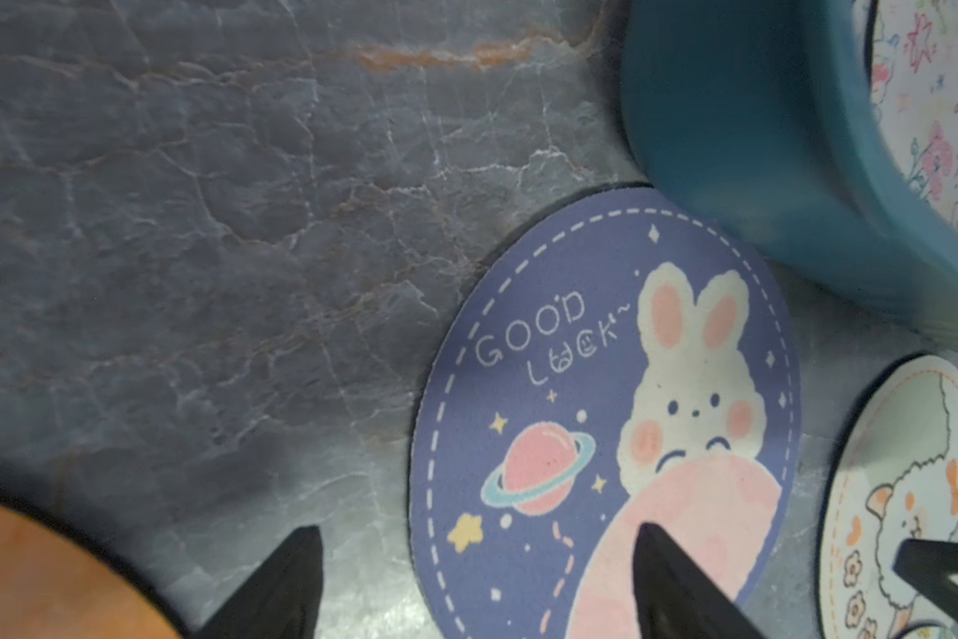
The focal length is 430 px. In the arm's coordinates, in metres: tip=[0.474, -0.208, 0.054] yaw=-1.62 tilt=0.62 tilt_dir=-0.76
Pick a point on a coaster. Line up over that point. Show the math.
Coaster: at (599, 434)
Going straight down, the gripper lands at: (420, 496)
Offset right in the picture ≈ 0.063 m
Offset up in the picture ≈ 0.009 m
Picture right, in the arm's axes = (cos(yaw), sin(yaw)) = (cos(-1.62), sin(-1.62)) = (-0.049, -0.999)
Picture up, in the arm's axes = (-sin(yaw), cos(yaw)) = (0.999, -0.049)
Move = offset right × picture right + offset up × picture up = 0.063 × (-0.049, -0.999) + 0.009 × (0.999, -0.049) = (0.006, -0.063) m
Goal = tip + move = (0.474, -0.208) + (0.006, -0.063) = (0.480, -0.271) m
Length of the move = √(0.006² + (-0.063)²) = 0.063 m
Lined up to begin with (within 0.02 m)? 0.063 ≥ 0.02, so no
